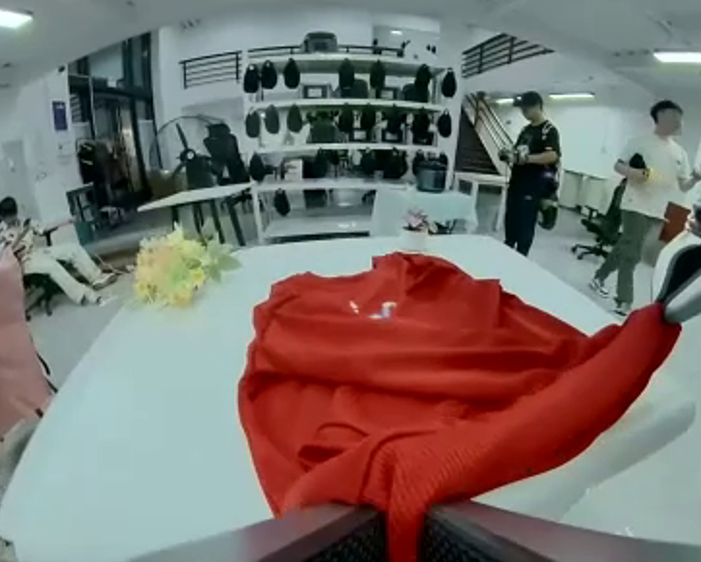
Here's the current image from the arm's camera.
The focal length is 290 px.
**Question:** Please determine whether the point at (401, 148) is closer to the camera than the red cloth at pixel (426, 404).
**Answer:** No

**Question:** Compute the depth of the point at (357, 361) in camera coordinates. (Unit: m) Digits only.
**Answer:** 0.262

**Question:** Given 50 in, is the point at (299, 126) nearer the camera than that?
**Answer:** No

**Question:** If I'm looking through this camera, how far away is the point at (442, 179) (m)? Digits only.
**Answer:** 2.393

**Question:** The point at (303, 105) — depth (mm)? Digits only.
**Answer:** 2720

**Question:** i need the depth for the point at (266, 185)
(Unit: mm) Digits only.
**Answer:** 2984

